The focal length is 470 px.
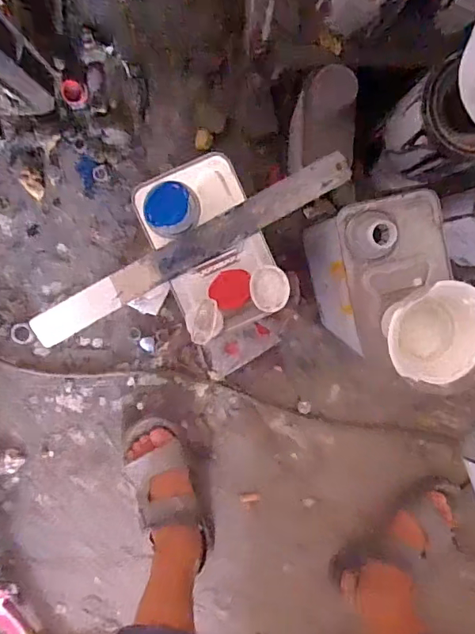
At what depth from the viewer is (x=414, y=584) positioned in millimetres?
767

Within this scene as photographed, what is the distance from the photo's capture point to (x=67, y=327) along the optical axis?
0.484 metres

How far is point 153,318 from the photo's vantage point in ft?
2.433

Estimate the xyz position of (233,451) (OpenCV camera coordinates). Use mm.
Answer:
(-7, 224, 793)

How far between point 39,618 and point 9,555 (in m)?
0.117

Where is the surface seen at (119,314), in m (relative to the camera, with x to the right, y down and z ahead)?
(-0.182, -0.004, 0.735)

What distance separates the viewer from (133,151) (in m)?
0.712

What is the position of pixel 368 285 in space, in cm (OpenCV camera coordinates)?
(13.4, -3.2, 48.1)

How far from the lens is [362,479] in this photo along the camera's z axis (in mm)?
792

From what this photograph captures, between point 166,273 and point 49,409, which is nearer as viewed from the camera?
point 166,273

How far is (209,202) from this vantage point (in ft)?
1.534

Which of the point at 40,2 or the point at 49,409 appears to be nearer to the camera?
the point at 40,2

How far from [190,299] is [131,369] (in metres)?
0.316

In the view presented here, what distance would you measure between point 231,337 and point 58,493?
1.256ft

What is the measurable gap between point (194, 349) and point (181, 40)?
1.493ft

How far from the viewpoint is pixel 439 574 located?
29.55 inches

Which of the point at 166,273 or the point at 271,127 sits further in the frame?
the point at 271,127

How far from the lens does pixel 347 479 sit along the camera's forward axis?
79.5 cm

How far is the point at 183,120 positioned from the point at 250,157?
4.43 inches

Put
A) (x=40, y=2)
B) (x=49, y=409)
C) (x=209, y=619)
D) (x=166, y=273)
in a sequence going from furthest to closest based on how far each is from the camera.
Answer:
1. (x=209, y=619)
2. (x=49, y=409)
3. (x=40, y=2)
4. (x=166, y=273)

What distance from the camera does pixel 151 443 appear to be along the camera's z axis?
728mm

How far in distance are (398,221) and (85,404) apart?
548 millimetres

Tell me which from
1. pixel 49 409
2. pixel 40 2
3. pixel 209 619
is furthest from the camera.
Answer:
pixel 209 619
